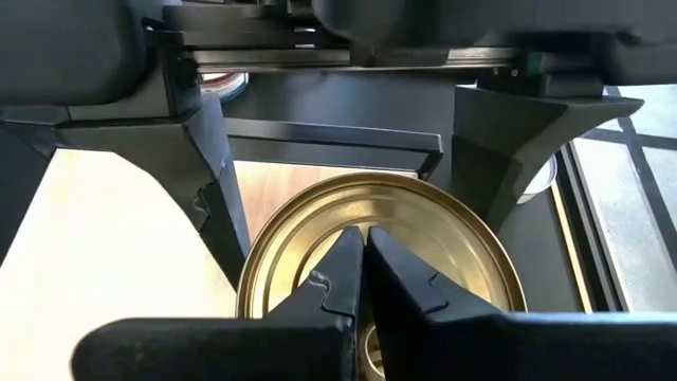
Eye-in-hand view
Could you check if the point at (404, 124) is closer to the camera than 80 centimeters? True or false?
True

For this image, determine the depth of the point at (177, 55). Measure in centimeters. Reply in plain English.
The depth is 7.9 centimeters.

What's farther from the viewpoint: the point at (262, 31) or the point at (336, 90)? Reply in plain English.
The point at (336, 90) is further.

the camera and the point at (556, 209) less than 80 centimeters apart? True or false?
True

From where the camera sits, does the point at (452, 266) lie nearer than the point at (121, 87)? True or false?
False

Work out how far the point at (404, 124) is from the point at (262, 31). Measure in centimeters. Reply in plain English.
They're about 30.4 centimeters apart.

